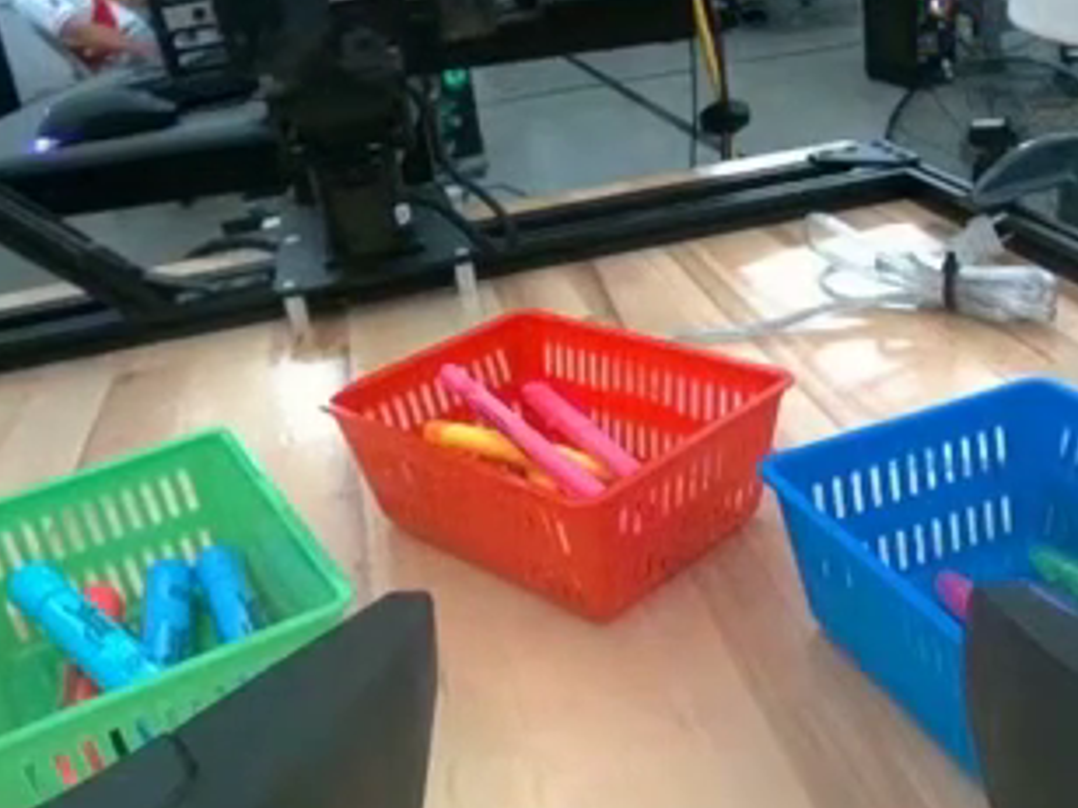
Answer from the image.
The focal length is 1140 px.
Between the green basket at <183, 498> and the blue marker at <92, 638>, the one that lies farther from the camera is the green basket.
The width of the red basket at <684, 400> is 17 cm.
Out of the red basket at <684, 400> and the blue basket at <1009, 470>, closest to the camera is the blue basket.
